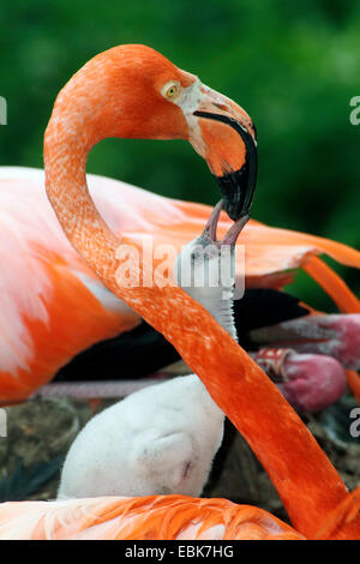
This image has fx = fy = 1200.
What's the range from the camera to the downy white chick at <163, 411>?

91.1 centimeters

